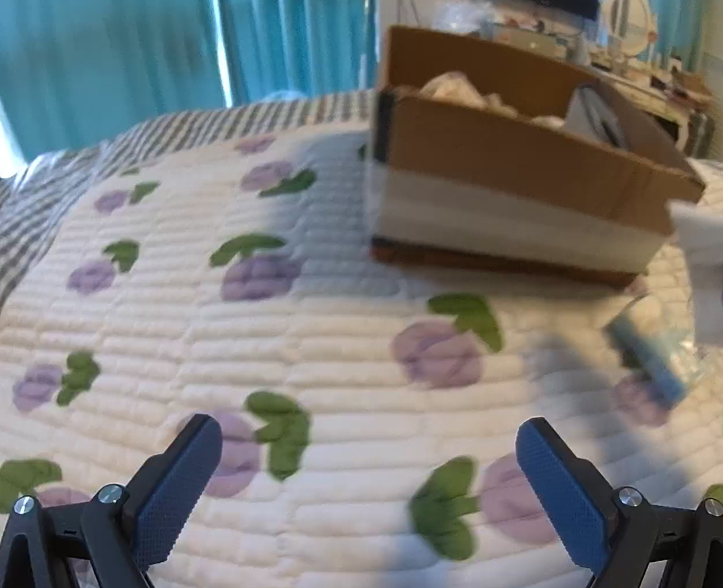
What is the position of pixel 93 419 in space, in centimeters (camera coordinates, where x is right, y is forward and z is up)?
(-14.3, 14.0, -6.3)

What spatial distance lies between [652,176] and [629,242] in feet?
0.178

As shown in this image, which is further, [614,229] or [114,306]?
[114,306]

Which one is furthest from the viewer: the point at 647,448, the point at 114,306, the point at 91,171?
the point at 91,171

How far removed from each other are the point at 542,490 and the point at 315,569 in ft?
0.299

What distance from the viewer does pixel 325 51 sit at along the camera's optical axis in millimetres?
1697

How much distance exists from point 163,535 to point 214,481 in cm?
7.9

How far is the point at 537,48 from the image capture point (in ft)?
4.131

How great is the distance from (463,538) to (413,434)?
5.3 cm

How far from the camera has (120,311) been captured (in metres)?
0.194

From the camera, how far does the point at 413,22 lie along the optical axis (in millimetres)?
1514

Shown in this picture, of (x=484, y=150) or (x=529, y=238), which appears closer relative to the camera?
(x=484, y=150)

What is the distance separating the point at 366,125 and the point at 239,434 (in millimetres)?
307

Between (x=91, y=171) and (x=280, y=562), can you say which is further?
(x=91, y=171)

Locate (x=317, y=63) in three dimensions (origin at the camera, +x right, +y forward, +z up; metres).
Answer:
(-0.257, 1.738, 1.335)

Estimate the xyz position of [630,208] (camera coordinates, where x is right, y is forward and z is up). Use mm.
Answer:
(157, 161, 53)

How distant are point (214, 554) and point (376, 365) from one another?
12.0cm

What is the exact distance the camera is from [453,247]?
20.3 cm

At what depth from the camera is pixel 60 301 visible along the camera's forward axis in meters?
0.192

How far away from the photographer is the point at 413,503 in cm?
12.7

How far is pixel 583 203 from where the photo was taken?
0.535ft

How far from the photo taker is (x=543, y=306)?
0.204m

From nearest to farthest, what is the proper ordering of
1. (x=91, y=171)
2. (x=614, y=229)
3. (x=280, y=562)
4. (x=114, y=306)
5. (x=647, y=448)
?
(x=280, y=562), (x=647, y=448), (x=614, y=229), (x=114, y=306), (x=91, y=171)
